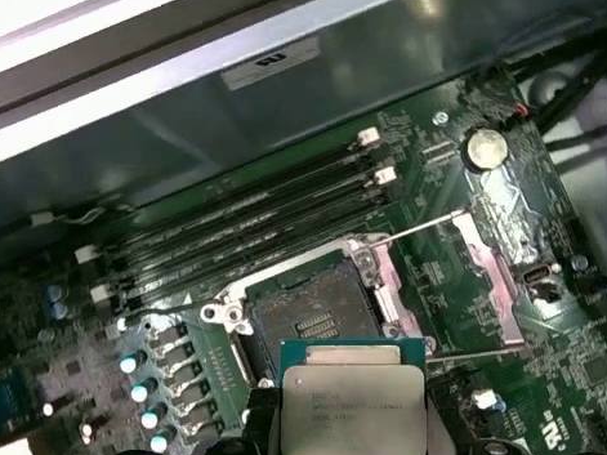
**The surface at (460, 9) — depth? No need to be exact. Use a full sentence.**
The estimated depth of the surface at (460, 9) from the camera is 7 inches.

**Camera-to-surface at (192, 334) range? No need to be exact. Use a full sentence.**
The distance between the lens and the surface at (192, 334) is 10 inches.

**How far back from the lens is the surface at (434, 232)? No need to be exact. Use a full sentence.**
In camera coordinates, the surface at (434, 232) has a depth of 10 inches.

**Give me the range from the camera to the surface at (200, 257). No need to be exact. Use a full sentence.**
Relative to the camera, the surface at (200, 257) sits at a depth of 10 inches.

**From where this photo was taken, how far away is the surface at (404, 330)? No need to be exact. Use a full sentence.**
The surface at (404, 330) sits 10 inches from the camera.

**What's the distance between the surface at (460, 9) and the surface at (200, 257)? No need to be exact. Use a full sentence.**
The surface at (460, 9) and the surface at (200, 257) are 7 inches apart.

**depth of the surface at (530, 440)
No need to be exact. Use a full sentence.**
The distance between the lens and the surface at (530, 440) is 10 inches.

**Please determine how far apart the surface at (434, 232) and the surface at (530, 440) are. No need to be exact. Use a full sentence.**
The vector from the surface at (434, 232) to the surface at (530, 440) has a length of 4 inches.

